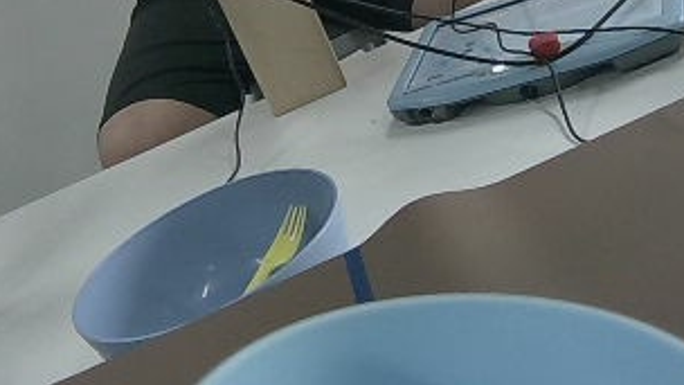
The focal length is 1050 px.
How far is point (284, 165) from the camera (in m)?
1.06
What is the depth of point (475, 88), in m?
0.97
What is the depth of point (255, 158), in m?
1.11
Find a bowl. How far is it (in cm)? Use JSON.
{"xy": [190, 264], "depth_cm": 77.7}
